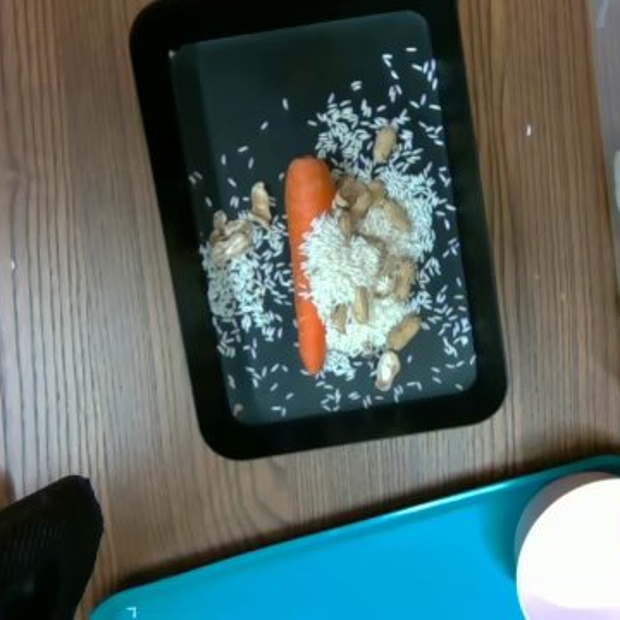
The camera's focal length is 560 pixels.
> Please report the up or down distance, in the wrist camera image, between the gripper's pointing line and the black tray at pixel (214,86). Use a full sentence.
In the wrist camera image, the vertical offset of the black tray at pixel (214,86) from the gripper's pointing line is 0.045 m up.
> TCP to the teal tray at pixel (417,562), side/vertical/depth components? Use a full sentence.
The displacement from the fingertips to the teal tray at pixel (417,562) in the end-effector frame is 0.035 m right, 0.253 m down and 0.199 m forward.
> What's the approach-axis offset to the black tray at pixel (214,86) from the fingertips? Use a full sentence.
Along where the gripper points, the separation between its tips and the black tray at pixel (214,86) is 0.308 m.
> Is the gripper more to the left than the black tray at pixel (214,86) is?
no
